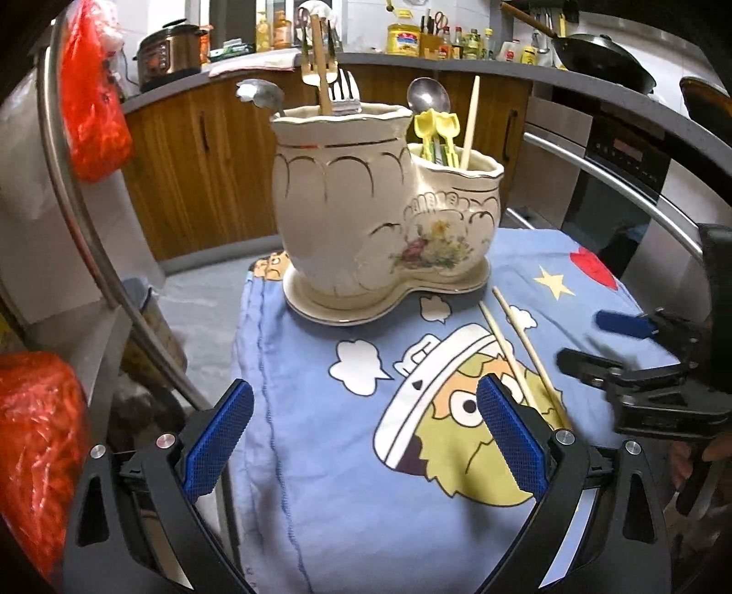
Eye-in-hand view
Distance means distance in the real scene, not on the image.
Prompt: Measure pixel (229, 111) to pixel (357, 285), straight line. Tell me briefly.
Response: Close to 35.9 in.

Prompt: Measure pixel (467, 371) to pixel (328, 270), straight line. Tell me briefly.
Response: Close to 4.8 in.

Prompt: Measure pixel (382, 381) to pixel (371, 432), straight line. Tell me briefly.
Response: Close to 1.5 in.

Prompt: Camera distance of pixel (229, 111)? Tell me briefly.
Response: About 27.1 in.

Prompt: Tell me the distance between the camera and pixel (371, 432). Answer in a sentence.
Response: The camera is 6.3 in from pixel (371, 432).

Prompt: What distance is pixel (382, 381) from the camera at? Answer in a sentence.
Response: It's 7.3 in away.

